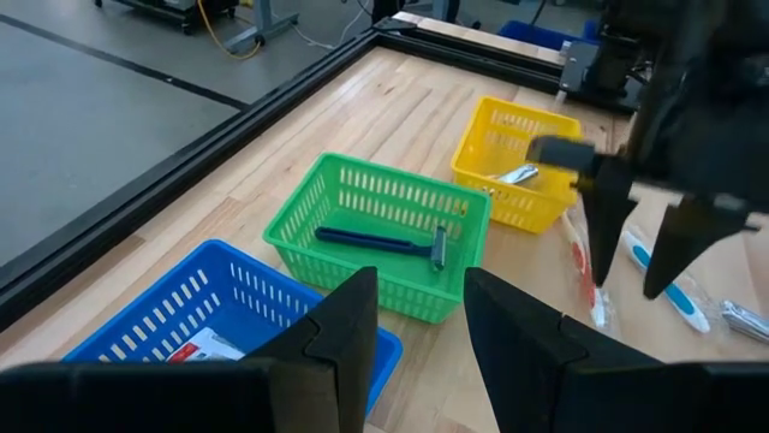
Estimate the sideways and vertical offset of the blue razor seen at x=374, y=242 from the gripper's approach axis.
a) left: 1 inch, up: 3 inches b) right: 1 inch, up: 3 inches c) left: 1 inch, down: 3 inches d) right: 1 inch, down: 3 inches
c
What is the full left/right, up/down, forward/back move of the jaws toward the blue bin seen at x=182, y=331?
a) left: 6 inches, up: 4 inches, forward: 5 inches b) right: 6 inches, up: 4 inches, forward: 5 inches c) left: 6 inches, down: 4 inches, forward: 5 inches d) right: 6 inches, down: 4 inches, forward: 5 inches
c
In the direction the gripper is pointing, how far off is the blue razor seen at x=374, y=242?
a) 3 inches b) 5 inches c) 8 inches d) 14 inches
c
